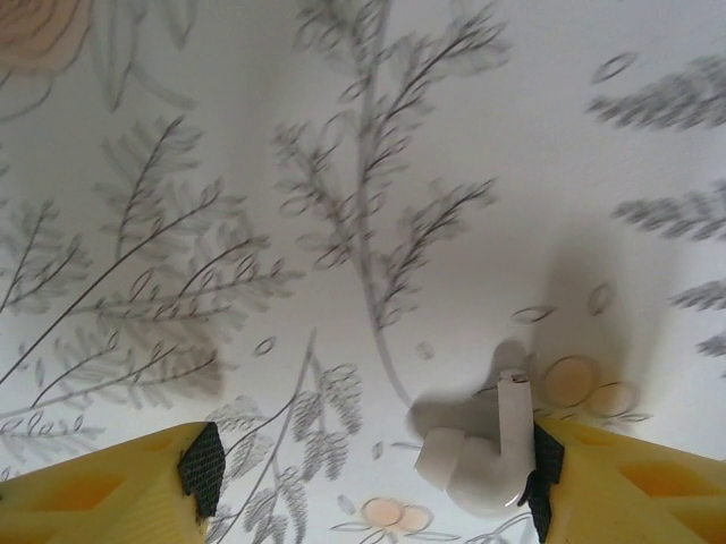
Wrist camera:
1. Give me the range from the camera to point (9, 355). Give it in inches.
4.1
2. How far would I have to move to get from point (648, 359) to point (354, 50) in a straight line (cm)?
7.8
